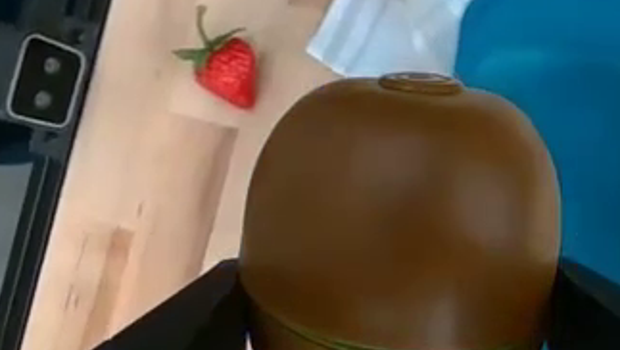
In this photo, the way the teal rectangular plastic tupperware at x=592, y=122 must go, left or right, to reach the brown round kiwi at x=402, y=295 is left.
Toward the teal rectangular plastic tupperware at x=592, y=122, the brown round kiwi at x=402, y=295 must move in the image in this vertical direction: up.
the brown round kiwi at x=402, y=295 is the destination; in depth from the camera, the teal rectangular plastic tupperware at x=592, y=122 goes closer
